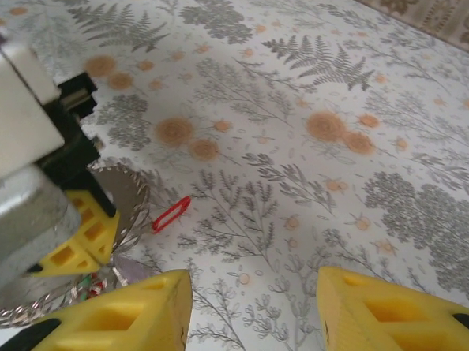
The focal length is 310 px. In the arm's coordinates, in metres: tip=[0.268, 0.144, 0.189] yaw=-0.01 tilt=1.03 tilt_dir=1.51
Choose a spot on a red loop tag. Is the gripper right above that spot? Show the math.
Red loop tag: at (170, 214)
Going straight down, the gripper lands at: (236, 336)
Error right in the image ≈ -0.062 m
Error up in the image ≈ 0.101 m
Image right, in the arm's axes = (cos(yaw), sin(yaw)) = (cos(-0.01), sin(-0.01)) = (1.000, -0.010)
Image up, in the arm's axes = (-sin(yaw), cos(yaw)) = (0.010, 1.000)
Move = error right × image right + error up × image up = -0.062 × (1.000, -0.010) + 0.101 × (0.010, 1.000) = (-0.061, 0.102) m
Target = tip + move = (0.268, 0.144) + (-0.061, 0.102) = (0.207, 0.246) m
Length of the move = √((-0.061)² + 0.102²) = 0.119 m
Lined up (within 0.02 m)? 0.119 ≥ 0.02, so no
